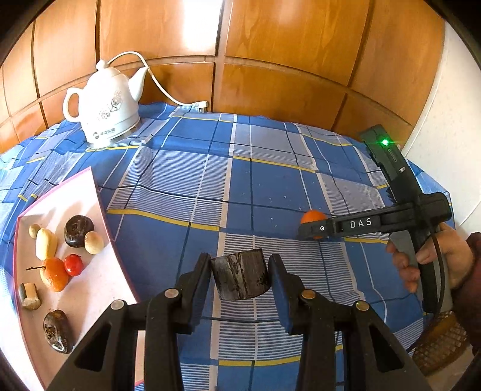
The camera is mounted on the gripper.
Reading the picture as a north-up map, is the dark chunk at pixel (240, 277) further south than the white ceramic kettle at pixel (105, 113)?
A: no
B: yes

B

Would it be incorrect to say the white ceramic kettle at pixel (105, 113) sits farther from the lens than the dark chunk at pixel (240, 277)?
A: yes
B: no

B

Starting at the wooden wall panels at pixel (286, 60) in the picture, which horizontal direction leads away from the white ceramic kettle at pixel (105, 113), right or left?
A: right
B: left

A

If the image were flipped left-to-right, on which side of the white ceramic kettle at pixel (105, 113) would the dark chunk at pixel (240, 277) be, right or left?
A: right
B: left

B

